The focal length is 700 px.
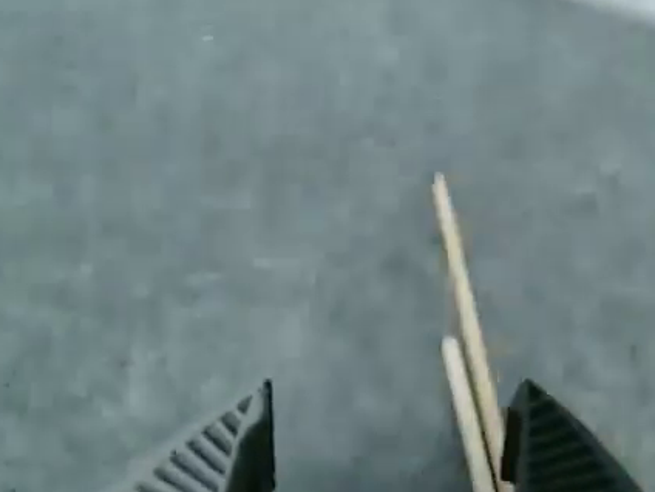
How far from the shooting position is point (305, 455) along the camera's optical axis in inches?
6.94

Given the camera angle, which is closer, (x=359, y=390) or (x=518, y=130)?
(x=359, y=390)

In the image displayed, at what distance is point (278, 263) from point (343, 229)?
2.5 centimetres

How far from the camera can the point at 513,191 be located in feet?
0.799

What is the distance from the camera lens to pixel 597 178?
0.826ft

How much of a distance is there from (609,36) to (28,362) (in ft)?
0.851

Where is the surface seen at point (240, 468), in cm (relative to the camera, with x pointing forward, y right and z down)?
(10.0, -1.3, 3.2)

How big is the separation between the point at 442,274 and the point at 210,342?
0.246 ft

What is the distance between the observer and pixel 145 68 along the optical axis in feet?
0.844

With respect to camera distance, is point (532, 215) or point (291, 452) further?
point (532, 215)

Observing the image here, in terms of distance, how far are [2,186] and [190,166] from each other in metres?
0.057

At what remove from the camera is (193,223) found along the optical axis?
220 millimetres

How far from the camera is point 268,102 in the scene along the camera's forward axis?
256mm

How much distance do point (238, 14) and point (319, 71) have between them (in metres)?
0.041

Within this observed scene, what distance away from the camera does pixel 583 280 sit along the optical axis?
224 mm

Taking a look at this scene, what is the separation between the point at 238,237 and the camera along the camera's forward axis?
0.219 metres

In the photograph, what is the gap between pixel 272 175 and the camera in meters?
0.235

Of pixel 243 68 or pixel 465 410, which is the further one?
pixel 243 68

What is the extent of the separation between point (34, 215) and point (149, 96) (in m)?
0.061

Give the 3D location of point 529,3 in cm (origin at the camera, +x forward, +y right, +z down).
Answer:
(30.8, 8.7, -10.4)

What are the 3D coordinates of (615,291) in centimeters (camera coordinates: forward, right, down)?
(22.4, 9.4, 1.5)
